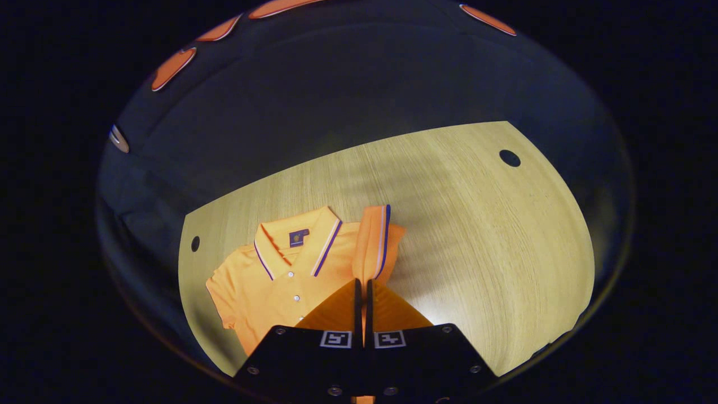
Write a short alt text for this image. Gripper handling an orange polo shirt on a table
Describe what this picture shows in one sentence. A fisheye view from a gripper shows an orange polo shirt with striped trim on a light wood-grain table, with the gripper's jaws holding up one sleeve.
Of the spot at pixel (429, 285) and the spot at pixel (500, 119), which one is farther from the camera? spot at pixel (500, 119)
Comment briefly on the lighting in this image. Bright tabletop with glare, dark surroundings
